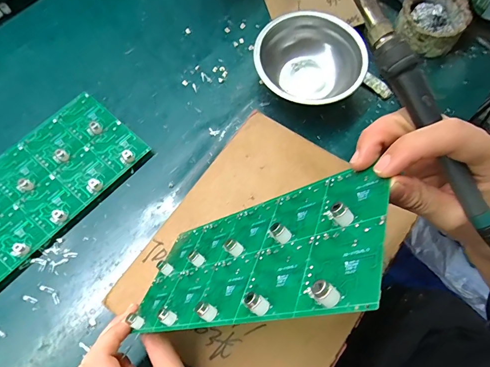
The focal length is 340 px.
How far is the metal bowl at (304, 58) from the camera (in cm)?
39.7
